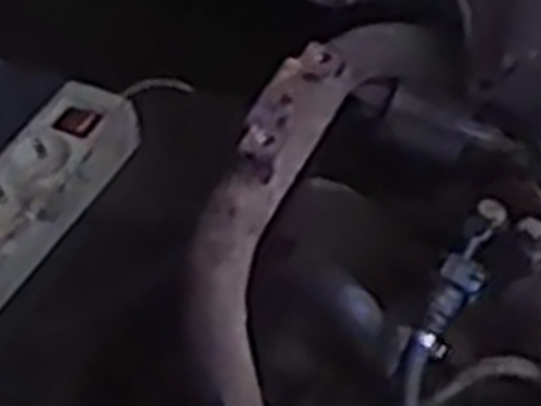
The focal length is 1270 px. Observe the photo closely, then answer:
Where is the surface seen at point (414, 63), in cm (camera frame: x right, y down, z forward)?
(6.5, -6.4, 58.5)

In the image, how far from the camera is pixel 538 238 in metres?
0.486

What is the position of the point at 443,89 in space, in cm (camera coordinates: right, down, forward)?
(7.9, -5.2, 59.0)

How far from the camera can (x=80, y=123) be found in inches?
32.09

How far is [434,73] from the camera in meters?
0.587

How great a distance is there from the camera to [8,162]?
2.565 feet

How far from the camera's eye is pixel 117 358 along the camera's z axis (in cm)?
70.8

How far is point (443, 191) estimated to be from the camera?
605 mm

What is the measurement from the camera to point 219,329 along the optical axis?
0.488 meters

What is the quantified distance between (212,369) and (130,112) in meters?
0.362

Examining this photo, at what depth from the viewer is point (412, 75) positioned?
23.12 inches

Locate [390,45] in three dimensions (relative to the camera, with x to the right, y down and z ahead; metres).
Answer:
(0.053, -0.071, 0.572)

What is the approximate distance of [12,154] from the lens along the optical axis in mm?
784
